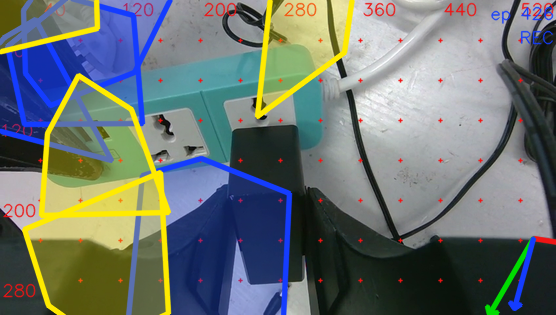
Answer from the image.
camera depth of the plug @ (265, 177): 11.6 centimeters
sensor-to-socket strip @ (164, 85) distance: 13.9 centimeters
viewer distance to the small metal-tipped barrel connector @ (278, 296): 19.5 centimeters
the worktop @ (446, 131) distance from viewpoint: 15.8 centimeters
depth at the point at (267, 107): 13.7 centimeters
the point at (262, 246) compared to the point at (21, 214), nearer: The point at (262, 246)
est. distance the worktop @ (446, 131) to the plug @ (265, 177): 11.0 centimeters
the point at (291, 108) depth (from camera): 13.8 centimeters
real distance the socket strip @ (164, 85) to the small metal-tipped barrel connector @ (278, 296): 15.3 centimeters
